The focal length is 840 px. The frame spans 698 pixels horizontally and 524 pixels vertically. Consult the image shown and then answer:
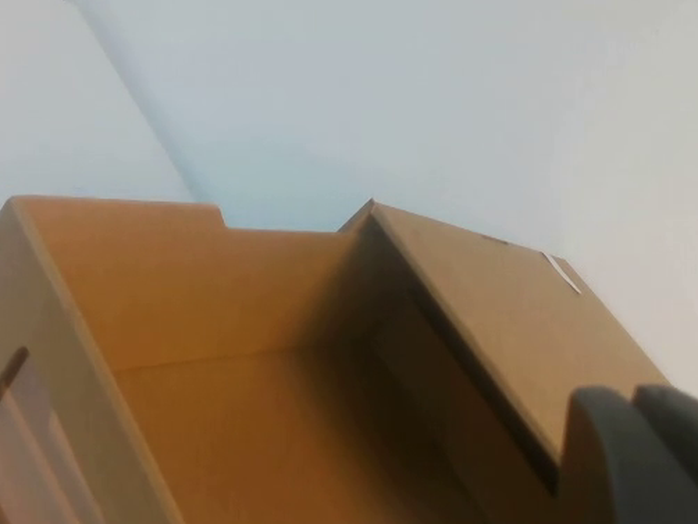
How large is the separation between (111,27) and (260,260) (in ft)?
2.105

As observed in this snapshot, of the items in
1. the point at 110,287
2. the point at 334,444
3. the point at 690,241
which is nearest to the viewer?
the point at 110,287

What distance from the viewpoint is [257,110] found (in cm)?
83.9

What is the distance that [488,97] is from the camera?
0.709m

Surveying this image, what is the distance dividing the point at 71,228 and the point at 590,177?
1.543 ft

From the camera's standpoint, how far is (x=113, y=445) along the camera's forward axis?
257 millimetres

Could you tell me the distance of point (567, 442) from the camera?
0.120 meters

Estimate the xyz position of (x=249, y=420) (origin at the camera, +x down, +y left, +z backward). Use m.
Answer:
(0.090, 0.056, -0.471)

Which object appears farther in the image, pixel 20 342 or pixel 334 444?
pixel 334 444

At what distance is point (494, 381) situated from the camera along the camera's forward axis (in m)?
0.422

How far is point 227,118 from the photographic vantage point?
0.860 meters

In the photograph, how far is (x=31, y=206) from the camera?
290 mm

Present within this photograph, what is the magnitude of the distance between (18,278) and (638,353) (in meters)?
0.512

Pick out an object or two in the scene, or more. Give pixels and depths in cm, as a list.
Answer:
- box [249,471]: 44.5 cm

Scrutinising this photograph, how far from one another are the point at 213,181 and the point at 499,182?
1.023 feet

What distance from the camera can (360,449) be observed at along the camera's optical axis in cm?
51.9

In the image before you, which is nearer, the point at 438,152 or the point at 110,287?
the point at 110,287

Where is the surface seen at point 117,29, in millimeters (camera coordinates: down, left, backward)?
(-264, 263, -955)
